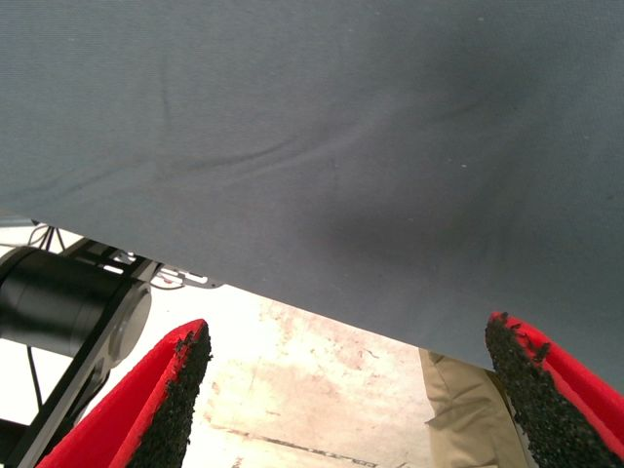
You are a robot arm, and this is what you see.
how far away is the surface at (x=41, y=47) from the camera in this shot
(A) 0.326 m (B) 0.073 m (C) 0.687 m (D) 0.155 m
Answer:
(D) 0.155 m
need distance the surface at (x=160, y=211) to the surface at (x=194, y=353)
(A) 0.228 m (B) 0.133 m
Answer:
(B) 0.133 m
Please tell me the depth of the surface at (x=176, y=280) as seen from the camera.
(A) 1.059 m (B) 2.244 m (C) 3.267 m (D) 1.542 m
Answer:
(A) 1.059 m
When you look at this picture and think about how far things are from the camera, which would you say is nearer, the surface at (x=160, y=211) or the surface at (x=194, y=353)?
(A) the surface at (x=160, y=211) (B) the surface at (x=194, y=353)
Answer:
(B) the surface at (x=194, y=353)
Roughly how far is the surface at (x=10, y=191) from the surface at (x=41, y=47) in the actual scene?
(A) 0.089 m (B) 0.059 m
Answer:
(A) 0.089 m
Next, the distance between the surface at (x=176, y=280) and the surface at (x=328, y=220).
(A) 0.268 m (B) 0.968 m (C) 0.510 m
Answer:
(B) 0.968 m
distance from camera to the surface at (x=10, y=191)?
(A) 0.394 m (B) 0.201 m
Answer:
(B) 0.201 m
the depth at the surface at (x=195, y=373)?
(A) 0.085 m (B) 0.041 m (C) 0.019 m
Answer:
(A) 0.085 m
